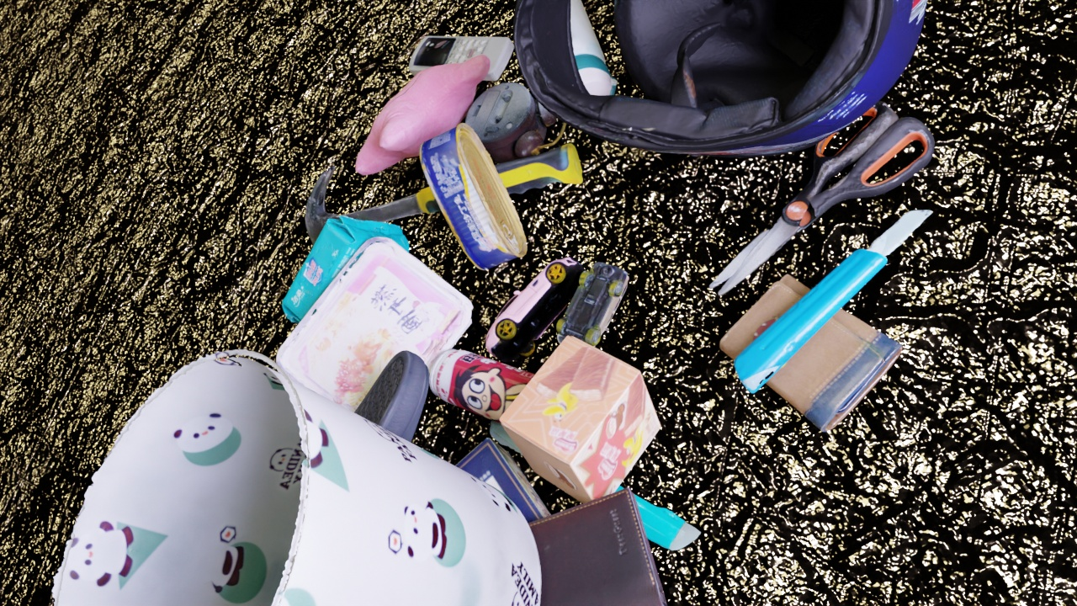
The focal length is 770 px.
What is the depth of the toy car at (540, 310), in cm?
74.4
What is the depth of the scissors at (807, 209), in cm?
67.1
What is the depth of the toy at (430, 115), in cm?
90.6
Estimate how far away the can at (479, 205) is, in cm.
79.0
